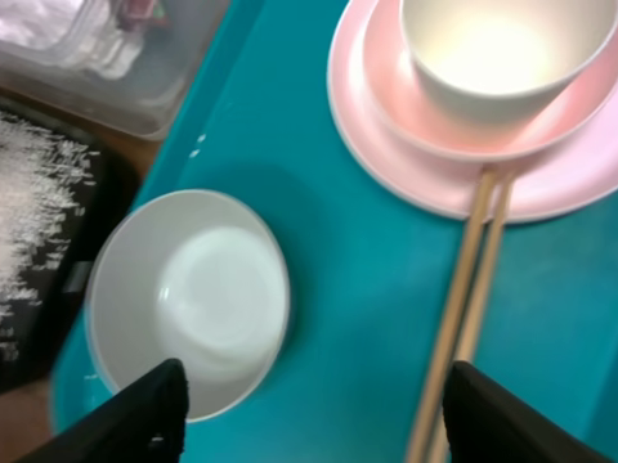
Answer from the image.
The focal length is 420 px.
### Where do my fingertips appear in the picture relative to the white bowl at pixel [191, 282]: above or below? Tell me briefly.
In the picture, the fingertips are below the white bowl at pixel [191, 282].

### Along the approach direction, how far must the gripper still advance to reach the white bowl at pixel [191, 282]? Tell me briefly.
Something like 15.8 centimetres.

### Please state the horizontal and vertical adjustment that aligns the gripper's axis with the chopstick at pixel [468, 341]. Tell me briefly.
You'd move 7.4 centimetres right and 6.2 centimetres down.

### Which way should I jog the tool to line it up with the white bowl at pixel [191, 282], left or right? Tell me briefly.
Left for the white bowl at pixel [191, 282].

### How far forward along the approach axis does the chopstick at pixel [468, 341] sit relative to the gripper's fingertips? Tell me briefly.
8.9 centimetres ahead.

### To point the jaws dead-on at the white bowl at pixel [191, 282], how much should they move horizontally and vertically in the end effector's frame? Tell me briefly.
Go 8.0 centimetres left and 7.1 centimetres down.

